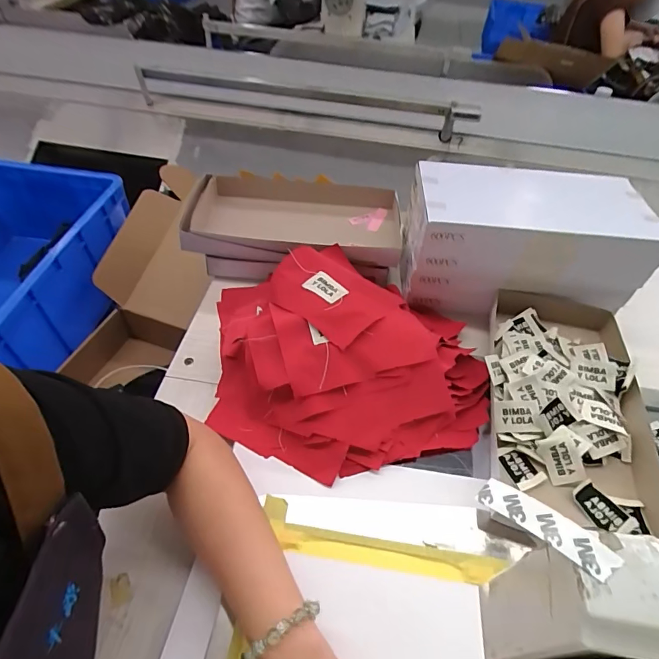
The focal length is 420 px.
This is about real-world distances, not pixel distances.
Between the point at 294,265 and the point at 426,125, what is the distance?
72.8 centimetres

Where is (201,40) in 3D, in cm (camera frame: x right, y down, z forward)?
(-42.2, -95.8, 139.2)

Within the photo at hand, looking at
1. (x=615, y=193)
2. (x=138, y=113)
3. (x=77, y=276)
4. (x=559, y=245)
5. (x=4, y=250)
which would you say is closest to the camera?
(x=559, y=245)

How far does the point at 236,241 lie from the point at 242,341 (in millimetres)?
176

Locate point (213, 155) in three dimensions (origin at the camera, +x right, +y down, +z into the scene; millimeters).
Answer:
(-297, -445, 1075)

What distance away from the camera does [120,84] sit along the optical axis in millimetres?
1093

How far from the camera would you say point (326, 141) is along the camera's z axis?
3.563 ft

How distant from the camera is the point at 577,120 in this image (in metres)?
1.276

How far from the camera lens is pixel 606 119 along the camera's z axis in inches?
51.27

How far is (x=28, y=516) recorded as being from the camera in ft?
0.822

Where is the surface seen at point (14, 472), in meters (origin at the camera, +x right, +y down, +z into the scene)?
(-0.181, 0.082, 0.241)

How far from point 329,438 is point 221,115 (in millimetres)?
942

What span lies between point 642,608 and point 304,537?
29.4 cm

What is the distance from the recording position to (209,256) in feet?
2.075

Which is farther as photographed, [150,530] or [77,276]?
[77,276]

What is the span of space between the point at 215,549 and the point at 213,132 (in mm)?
991

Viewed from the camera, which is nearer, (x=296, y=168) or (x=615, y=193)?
(x=615, y=193)

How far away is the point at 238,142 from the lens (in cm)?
104.8

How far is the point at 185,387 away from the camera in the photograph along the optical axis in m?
0.534

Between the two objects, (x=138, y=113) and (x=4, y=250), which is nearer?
(x=4, y=250)

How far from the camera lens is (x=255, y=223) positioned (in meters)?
0.690

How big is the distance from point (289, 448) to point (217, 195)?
47.1 centimetres

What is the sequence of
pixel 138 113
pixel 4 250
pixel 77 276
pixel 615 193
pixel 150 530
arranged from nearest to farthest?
pixel 150 530, pixel 615 193, pixel 77 276, pixel 4 250, pixel 138 113
